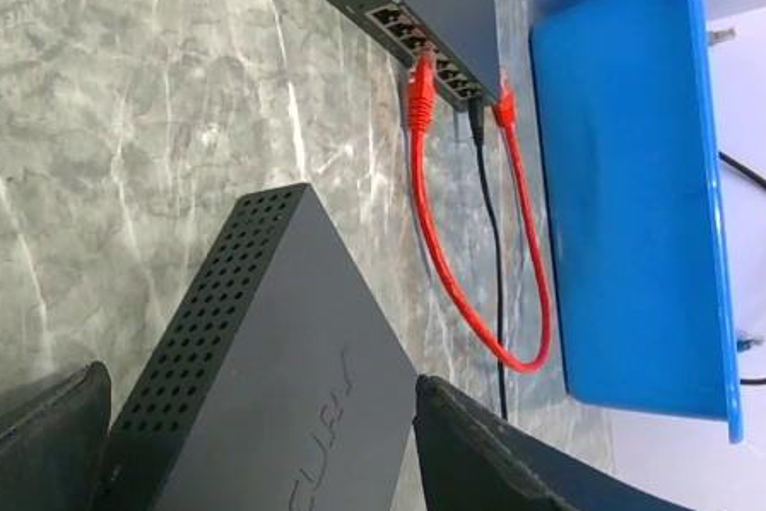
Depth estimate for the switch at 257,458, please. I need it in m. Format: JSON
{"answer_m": 0.165}
